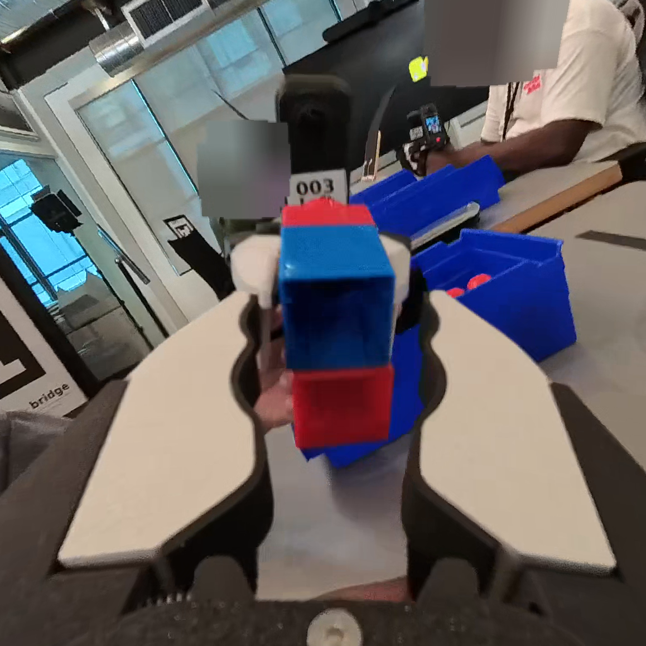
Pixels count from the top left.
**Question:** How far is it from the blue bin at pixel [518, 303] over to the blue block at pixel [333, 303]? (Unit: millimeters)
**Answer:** 320

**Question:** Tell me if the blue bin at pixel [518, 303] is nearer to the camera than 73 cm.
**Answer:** Yes.

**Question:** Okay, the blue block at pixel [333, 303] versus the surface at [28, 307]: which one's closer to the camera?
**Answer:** blue block at pixel [333, 303]

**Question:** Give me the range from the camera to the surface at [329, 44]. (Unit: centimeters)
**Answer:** 361.3

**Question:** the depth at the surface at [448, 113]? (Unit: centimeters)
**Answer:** 369.3

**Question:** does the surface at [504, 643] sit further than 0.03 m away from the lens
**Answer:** Yes.

